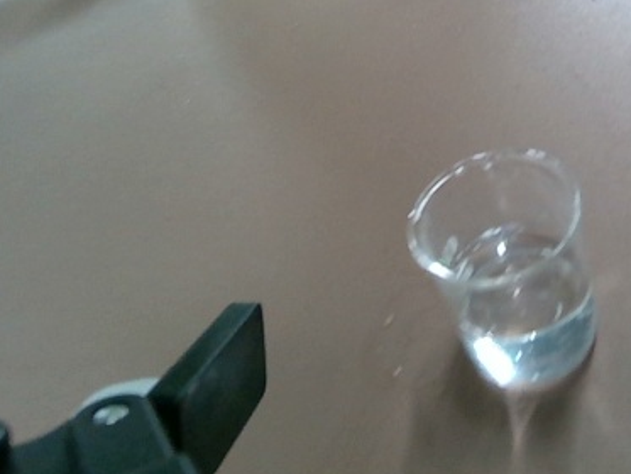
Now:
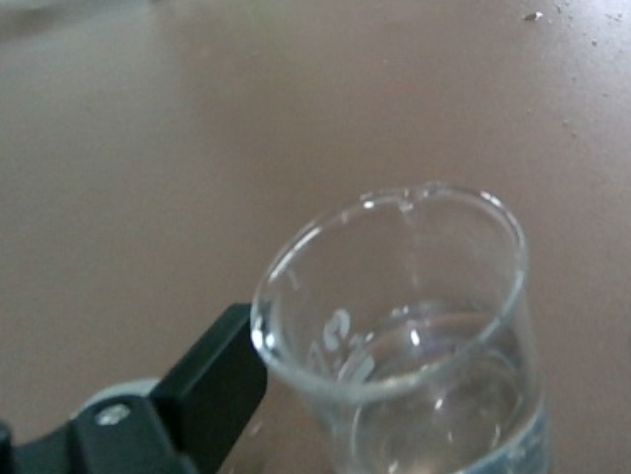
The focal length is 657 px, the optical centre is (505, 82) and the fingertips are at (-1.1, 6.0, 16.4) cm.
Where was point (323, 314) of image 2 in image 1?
[443, 238]
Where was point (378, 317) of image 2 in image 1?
[475, 238]
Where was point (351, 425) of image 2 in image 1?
[464, 301]
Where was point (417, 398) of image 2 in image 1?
[503, 292]
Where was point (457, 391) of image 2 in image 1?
[531, 285]
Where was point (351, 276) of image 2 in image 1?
[456, 214]
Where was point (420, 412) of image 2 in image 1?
[506, 299]
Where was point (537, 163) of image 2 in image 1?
[558, 111]
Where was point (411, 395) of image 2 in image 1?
[499, 290]
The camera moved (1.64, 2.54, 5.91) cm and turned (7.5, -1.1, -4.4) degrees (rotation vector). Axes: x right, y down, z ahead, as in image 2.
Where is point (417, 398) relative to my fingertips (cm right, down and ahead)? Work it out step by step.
In image 1: (503, 292)
Lens distortion: small
Without the rotation = (503, 292) rotated by (-7.5, 1.1, 4.4) degrees = (495, 391)
Parallax in x = 495 - 417 = 78 px
Pixels from centre = 495 - 505 = -10 px
Depth = (focal length · move right - pixels from centre · move ahead) / parallax = (657 · 1.64 - (-10) · 5.91) / 78 = (1077.48 - (-59.1)) / 78 = 1136.58 / 78 = 14.6 cm
Right of the camera = (x - centre x) · depth / focal length = (417 - 505) · 14.6 / 657 = -2.0 cm
Down from the camera = (y - centre y) · depth / focal length = (398 - 82) · 14.6 / 657 = 7.0 cm
Offset = (right, down, depth) - fingertips = (-2.0, 7.0, 14.6) - (-1.1, 6.0, 16.4) = (-0.9, 1.0, -1.8) cm
Would the fingertips close on that exact spot? yes
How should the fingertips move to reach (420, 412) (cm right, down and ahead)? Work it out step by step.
In image 1: (506, 299)
Lens distortion: small
Without the rotation = (506, 299) rotated by (-7.5, 1.1, 4.4) degrees = (498, 399)
Parallax in x = 498 - 420 = 78 px
Pixels from centre = 498 - 505 = -7 px
Depth = (focal length · move right - pixels from centre · move ahead) / parallax = (657 · 1.64 - (-7) · 5.91) / 78 = (1077.48 - (-41.37)) / 78 = 1118.85 / 78 = 14.3 cm
Right of the camera = (x - centre x) · depth / focal length = (420 - 505) · 14.3 / 657 = -1.9 cm
Down from the camera = (y - centre y) · depth / focal length = (412 - 82) · 14.3 / 657 = 7.2 cm
Offset = (right, down, depth) - fingertips = (-1.9, 7.2, 14.3) - (-1.1, 6.0, 16.4) = (-0.8, 1.2, -2.1) cm
Would the fingertips close on that exact spot? maybe
